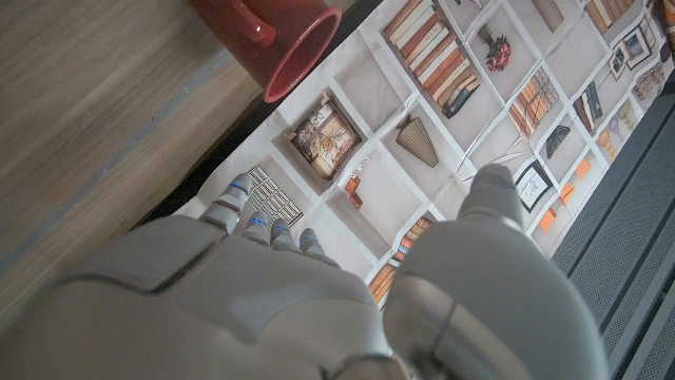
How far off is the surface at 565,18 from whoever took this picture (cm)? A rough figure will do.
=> Looks like 66 cm.
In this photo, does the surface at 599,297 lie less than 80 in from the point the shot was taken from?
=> yes
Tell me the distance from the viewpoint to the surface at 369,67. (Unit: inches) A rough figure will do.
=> Its depth is about 20 in.
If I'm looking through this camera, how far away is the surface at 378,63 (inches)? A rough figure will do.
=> Approximately 20 in.
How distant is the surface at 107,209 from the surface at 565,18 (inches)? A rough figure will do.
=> Just about 44 in.
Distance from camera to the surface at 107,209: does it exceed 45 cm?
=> no
